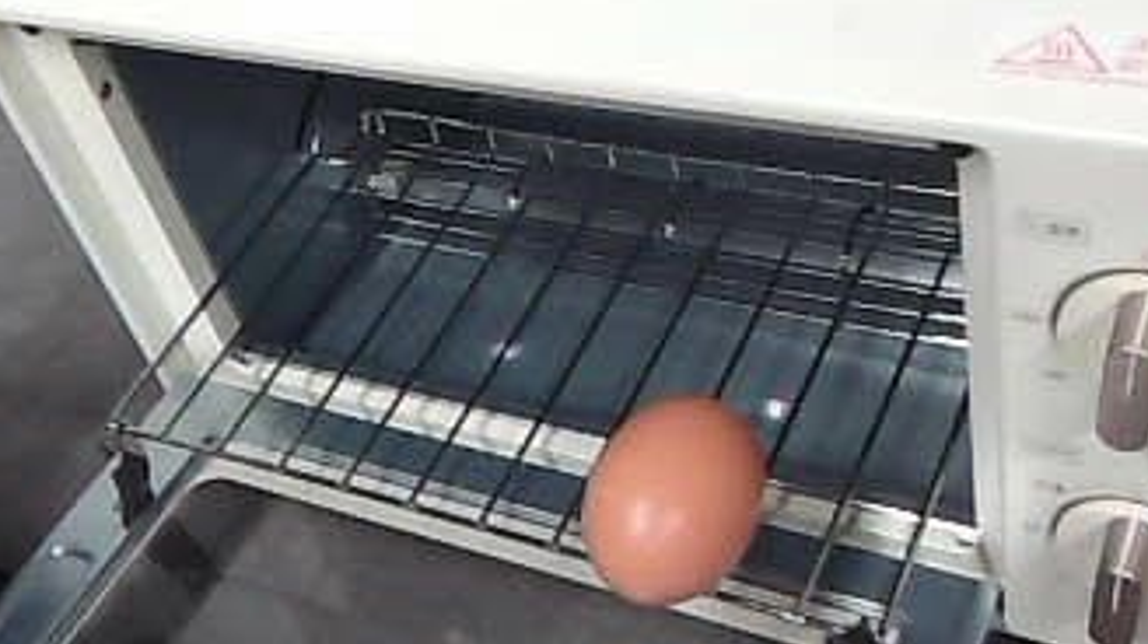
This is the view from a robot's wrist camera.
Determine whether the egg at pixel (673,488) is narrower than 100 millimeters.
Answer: yes
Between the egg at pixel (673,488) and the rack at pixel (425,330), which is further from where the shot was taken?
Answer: the rack
